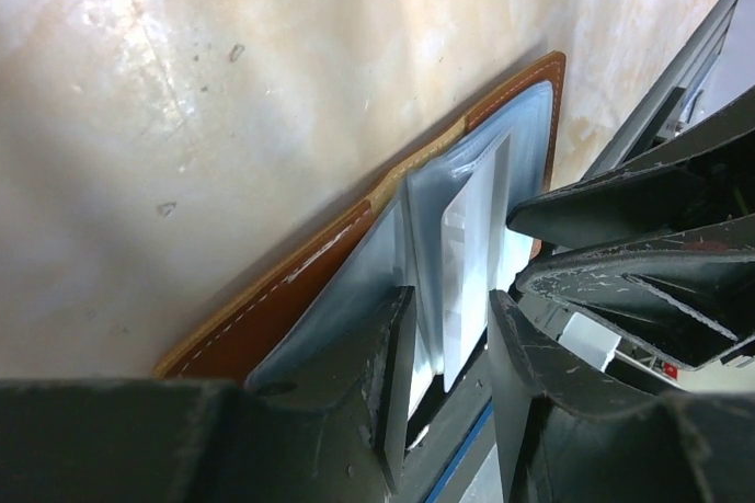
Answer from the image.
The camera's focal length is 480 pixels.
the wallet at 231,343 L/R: left
